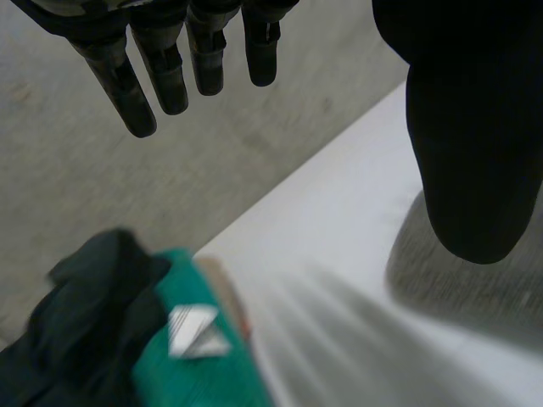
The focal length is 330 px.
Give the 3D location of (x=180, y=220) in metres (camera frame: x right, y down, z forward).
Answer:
(-0.186, 0.028, 0.672)

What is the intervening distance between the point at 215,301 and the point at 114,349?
95 mm

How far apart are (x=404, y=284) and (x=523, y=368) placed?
9.5 centimetres

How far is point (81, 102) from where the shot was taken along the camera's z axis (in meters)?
0.588

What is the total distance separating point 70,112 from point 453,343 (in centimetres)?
65.5

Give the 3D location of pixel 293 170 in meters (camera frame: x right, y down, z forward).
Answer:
(0.047, -0.080, 0.731)

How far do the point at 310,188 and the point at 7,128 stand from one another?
0.526m

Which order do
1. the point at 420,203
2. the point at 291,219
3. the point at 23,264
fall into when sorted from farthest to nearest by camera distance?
the point at 23,264 > the point at 291,219 > the point at 420,203

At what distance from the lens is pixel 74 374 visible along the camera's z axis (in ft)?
0.790

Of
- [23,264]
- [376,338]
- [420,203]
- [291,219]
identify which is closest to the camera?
[376,338]

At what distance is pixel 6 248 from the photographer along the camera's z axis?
23.06 inches

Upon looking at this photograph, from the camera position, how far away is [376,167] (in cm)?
46.3

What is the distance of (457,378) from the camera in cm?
18.5

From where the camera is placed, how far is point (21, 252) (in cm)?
59.3

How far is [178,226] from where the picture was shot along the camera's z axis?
2.207 ft

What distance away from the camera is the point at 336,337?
0.261 metres

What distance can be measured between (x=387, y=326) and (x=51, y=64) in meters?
0.656

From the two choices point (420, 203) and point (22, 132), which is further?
point (22, 132)

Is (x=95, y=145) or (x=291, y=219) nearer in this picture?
(x=291, y=219)

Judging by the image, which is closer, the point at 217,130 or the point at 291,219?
the point at 291,219

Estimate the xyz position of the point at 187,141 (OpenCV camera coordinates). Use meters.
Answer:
(-0.166, -0.128, 0.655)

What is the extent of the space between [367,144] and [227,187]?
29.2cm

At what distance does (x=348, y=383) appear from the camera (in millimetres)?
222
